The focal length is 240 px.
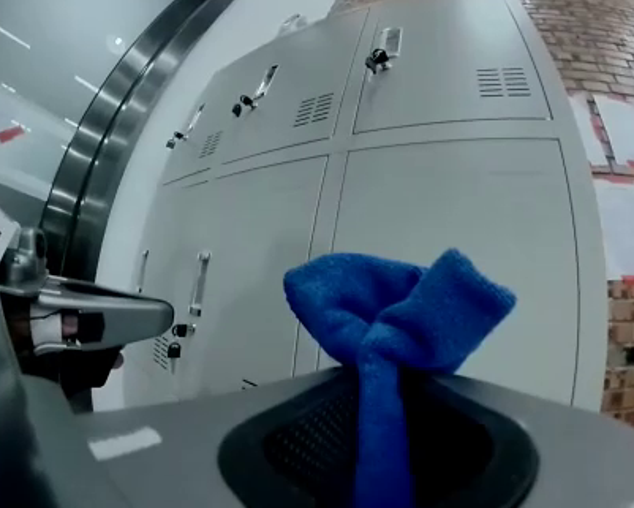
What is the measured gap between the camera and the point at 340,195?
0.971ft

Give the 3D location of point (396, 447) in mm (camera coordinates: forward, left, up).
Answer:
(82, -28, -83)

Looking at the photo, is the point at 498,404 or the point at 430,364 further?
the point at 430,364

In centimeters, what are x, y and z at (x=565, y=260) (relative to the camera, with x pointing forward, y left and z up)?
(14.1, -21.9, -0.8)

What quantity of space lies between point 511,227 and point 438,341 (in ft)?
0.586

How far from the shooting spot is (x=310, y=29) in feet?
1.627

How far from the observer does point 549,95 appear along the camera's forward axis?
0.168 metres

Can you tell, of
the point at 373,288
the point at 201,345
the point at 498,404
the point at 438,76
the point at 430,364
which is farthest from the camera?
the point at 201,345

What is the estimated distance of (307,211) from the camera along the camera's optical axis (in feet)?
1.047

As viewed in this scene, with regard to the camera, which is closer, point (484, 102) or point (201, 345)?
point (484, 102)

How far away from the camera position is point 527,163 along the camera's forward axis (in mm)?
176

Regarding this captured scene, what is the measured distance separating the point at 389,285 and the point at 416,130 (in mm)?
247

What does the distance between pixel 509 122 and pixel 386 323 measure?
0.281 metres

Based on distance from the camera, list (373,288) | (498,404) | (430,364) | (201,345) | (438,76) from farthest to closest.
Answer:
(201,345) > (438,76) > (373,288) > (430,364) > (498,404)

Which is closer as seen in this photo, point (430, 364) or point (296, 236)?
point (430, 364)

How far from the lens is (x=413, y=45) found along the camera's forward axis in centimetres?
30.2

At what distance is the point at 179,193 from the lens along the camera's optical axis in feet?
1.846

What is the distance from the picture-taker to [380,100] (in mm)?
303

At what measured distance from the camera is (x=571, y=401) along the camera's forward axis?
11.1cm

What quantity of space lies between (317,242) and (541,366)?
0.891ft

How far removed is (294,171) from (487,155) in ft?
0.863

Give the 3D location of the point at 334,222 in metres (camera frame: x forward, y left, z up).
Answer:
(0.291, -0.020, 0.038)

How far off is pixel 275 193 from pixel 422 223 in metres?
0.225
